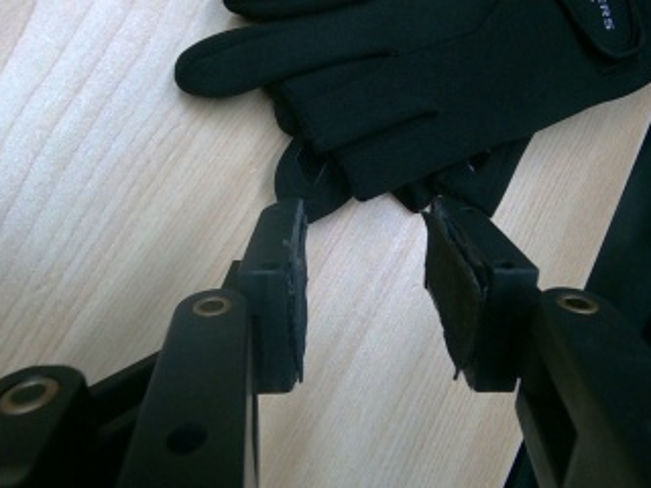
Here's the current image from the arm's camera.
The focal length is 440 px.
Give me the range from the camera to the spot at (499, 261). That's 8 cm.
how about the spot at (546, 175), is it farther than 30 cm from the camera no
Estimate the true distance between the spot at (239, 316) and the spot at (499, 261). They're about 5 cm apart.
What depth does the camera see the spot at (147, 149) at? Close to 16 cm.
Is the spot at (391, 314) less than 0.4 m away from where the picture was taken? yes
